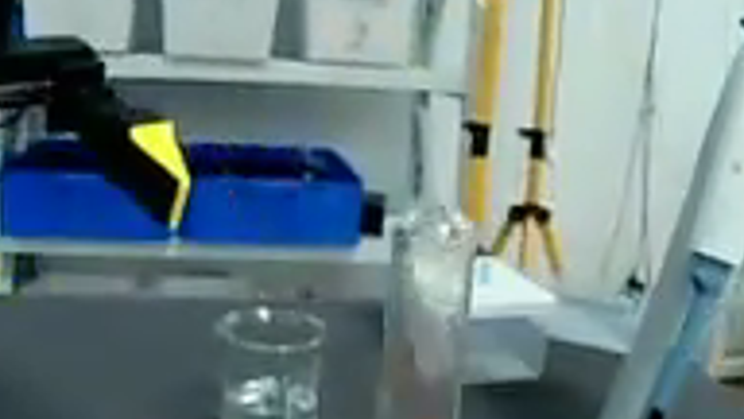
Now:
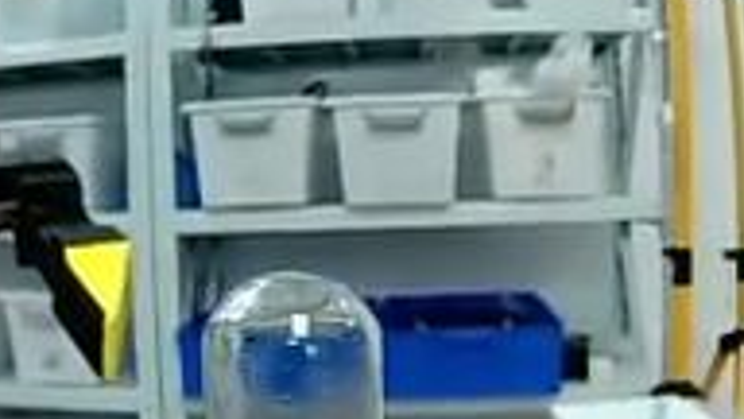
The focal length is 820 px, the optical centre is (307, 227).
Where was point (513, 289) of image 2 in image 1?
[313, 144]
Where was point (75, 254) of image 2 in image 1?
[138, 132]
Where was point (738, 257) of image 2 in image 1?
[532, 137]
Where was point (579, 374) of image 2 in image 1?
[374, 229]
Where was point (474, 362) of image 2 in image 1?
[278, 212]
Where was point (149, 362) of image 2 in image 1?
out of view
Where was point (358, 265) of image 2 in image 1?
[164, 112]
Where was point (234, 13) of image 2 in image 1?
out of view
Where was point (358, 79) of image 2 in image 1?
out of view
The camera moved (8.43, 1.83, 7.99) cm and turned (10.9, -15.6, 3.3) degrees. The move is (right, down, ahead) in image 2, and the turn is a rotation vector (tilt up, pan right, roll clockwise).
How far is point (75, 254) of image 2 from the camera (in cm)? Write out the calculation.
Match in image 1: (138, 132)
Lens distortion: small
Corrected for the turn = (138, 132) rotated by (-10.9, 15.6, -3.3) degrees = (364, 293)
Shift in x = 364 - 75 = 289 px
Pixels from centre = 364 - 307 = 57 px
Depth = (focal length * move right - pixels from centre * move ahead) / shift = (820 * 8.43 - 57 * 7.99) / 289 = (6912.6 - 455.43) / 289 = 6457.17 / 289 = 22.3 cm
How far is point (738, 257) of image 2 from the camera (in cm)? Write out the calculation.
Match in image 1: (532, 137)
Lens distortion: too large to triangulate
Estimated depth ~ 174.7 cm
